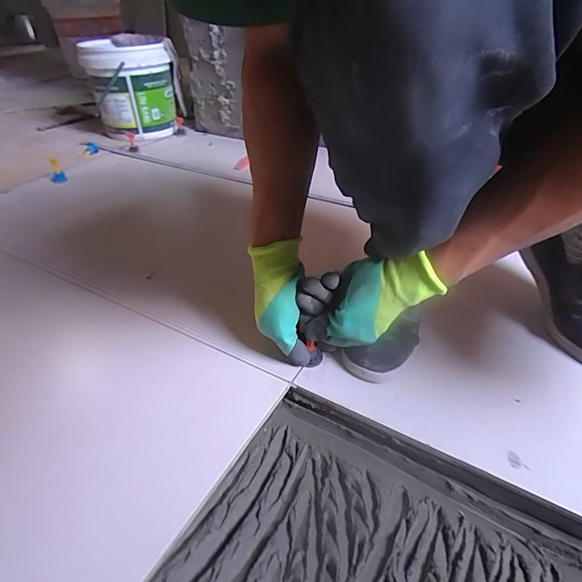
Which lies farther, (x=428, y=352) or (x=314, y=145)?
(x=428, y=352)

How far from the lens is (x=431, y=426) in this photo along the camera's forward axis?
1.388ft

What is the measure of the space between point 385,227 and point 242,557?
0.299 m

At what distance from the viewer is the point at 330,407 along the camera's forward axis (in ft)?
1.511

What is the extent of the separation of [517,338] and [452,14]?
0.475 m

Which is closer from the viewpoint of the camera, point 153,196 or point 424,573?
point 424,573

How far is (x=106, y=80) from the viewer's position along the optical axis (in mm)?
1048

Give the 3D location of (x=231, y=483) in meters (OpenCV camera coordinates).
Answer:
(-0.058, 0.187, 0.386)

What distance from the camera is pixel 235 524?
1.184 ft

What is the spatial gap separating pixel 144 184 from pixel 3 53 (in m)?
1.786

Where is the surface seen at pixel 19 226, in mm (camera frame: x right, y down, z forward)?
(-561, -134, 823)

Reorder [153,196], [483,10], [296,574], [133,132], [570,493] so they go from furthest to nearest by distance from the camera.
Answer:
[133,132]
[153,196]
[570,493]
[296,574]
[483,10]

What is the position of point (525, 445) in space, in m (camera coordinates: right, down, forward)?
(0.239, 0.158, 0.406)

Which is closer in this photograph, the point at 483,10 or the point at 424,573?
the point at 483,10

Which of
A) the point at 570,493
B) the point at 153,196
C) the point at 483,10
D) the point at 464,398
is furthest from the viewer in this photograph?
the point at 153,196

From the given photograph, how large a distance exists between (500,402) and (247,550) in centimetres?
31.0

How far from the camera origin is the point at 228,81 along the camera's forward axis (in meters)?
1.071

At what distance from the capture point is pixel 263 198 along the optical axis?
1.375 ft

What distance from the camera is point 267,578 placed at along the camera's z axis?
0.323m

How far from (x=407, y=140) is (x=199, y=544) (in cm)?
35.1

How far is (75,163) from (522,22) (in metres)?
1.092

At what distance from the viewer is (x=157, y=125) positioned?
3.815ft

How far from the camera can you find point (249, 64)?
0.358 meters
